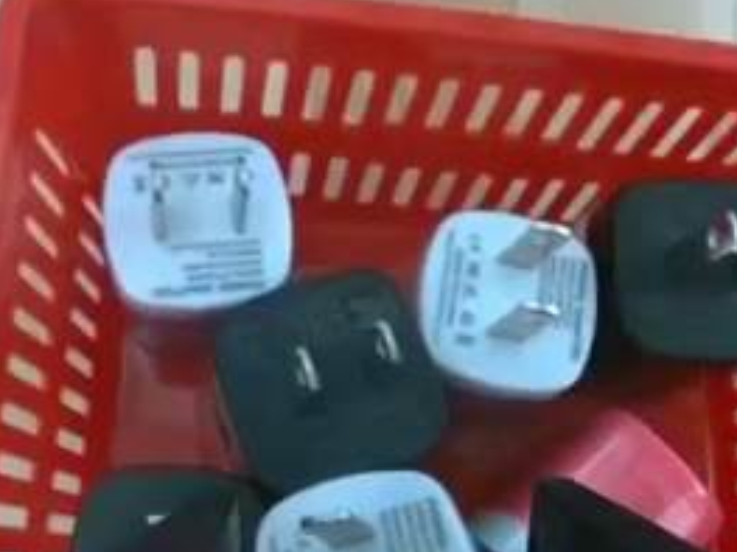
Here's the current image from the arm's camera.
Which side of the photo, bottom or top, should a crop start from so that the adapter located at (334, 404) disappears before the white plug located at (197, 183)?
bottom

A gripper sweeps horizontally across the image from the left edge to the right edge. Which does it pass first, the adapter or the white plug?
the white plug

Is the white plug neither right of the centre nor in the exact middle of the photo?
yes

If the photo is trimmed a little at a time from the top, which of the white plug or the adapter gets cut off first?
the white plug

